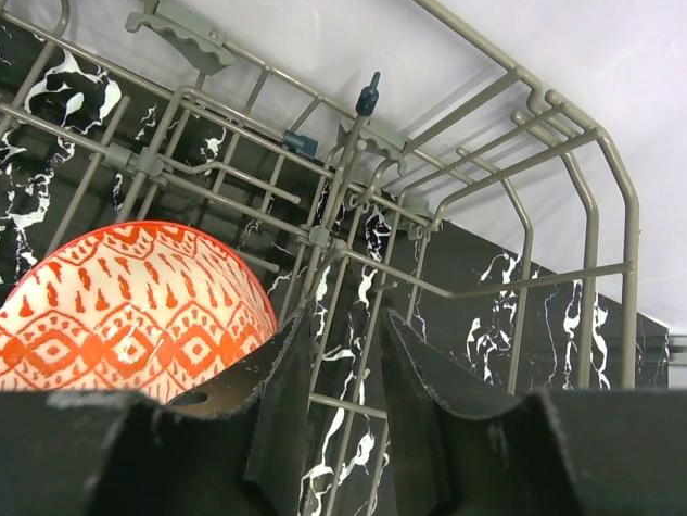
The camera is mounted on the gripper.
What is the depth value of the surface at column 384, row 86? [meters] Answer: I'd say 0.220 m.
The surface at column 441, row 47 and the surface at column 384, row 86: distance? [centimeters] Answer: They're about 3.9 cm apart.
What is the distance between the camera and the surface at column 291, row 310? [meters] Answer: I'd estimate 0.279 m.
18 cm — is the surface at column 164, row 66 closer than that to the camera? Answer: no
